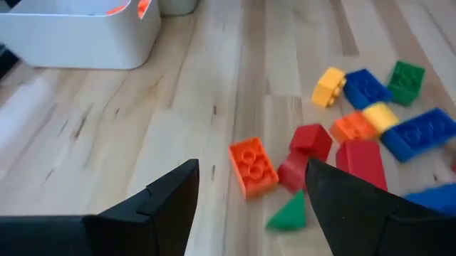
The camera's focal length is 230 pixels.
What's the camera depth reading for the orange block?
20.8 cm
Should the hand be moved left or right to match up with the orange block?
right
